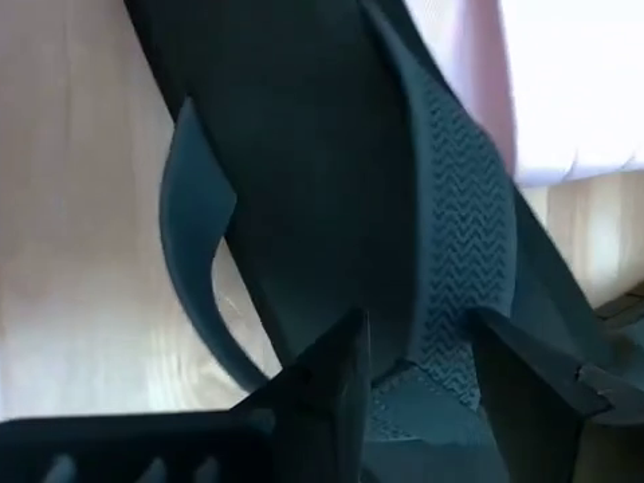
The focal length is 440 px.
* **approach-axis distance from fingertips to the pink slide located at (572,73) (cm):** 8
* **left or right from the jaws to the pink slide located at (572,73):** right
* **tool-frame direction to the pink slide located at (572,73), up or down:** up
